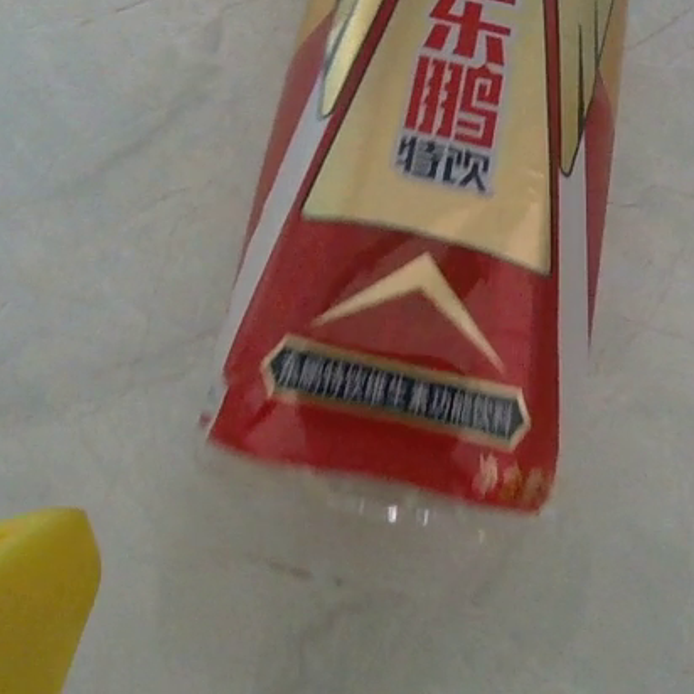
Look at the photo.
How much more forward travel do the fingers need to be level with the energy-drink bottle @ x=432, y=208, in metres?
The energy-drink bottle @ x=432, y=208 is 0.026 metres ahead.
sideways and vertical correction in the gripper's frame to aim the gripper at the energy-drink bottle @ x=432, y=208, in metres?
You'd move 0.001 metres to the right and 0.040 metres up.
